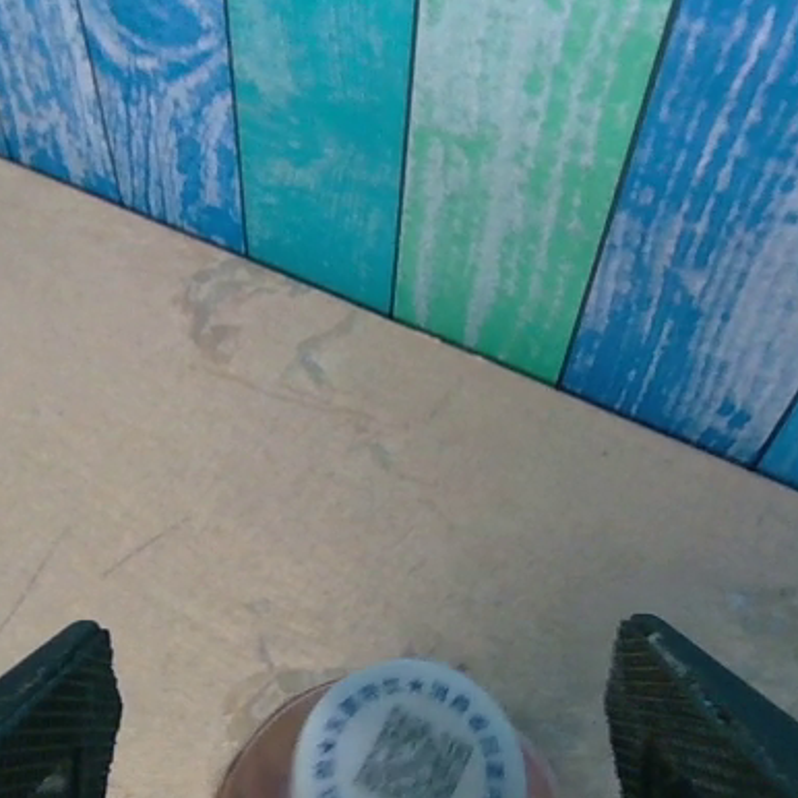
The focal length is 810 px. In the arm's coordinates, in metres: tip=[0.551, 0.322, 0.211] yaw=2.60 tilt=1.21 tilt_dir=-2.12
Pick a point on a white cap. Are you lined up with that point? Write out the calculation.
White cap: at (402, 772)
Spot straight below the gripper: (361, 710)
Gap right in the picture ≈ 0.005 m
Gap up in the picture ≈ -0.007 m
Picture right, in the arm's axes = (cos(yaw), sin(yaw)) = (cos(2.60), sin(2.60)) = (-0.857, 0.516)
Picture up, in the arm's axes = (-sin(yaw), cos(yaw)) = (-0.516, -0.857)
Move = gap right × picture right + gap up × picture up = 0.005 × (-0.857, 0.516) + (-0.007) × (-0.516, -0.857) = (-0.001, 0.009) m
Target = tip + move = (0.551, 0.322) + (-0.001, 0.009) = (0.550, 0.331) m
Distance to move = √((-0.001)² + 0.009²) = 0.009 m
Lined up (within 0.02 m)? 0.009 < 0.02, so yes
